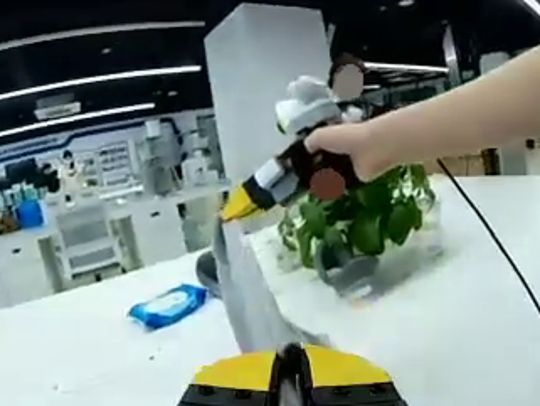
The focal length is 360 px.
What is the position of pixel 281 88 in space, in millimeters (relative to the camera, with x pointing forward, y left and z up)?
(3646, -112, 1211)

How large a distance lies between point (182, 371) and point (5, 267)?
2.446m

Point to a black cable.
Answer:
[522, 278]

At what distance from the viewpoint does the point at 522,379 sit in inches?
12.95

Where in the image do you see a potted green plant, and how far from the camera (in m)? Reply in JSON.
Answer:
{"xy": [359, 218], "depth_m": 0.754}

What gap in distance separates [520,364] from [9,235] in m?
3.680

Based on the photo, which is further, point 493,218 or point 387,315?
point 493,218

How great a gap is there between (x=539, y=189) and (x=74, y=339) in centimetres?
163.3

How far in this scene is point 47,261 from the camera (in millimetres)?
2398

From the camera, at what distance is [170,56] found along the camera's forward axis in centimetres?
484.2

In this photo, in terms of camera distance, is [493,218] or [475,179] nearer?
[493,218]

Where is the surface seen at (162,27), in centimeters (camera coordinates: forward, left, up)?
(390.0, 138.2, 213.6)

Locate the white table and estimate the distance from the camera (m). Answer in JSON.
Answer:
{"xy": [31, 366], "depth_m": 0.562}

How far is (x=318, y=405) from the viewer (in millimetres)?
75

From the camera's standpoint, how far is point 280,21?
3.590 meters

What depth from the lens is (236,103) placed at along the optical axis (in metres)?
3.909

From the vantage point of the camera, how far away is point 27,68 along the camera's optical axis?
378.1 centimetres

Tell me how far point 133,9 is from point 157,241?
245.6cm

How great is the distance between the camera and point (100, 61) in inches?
173.67

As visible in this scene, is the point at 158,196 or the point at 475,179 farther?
the point at 158,196
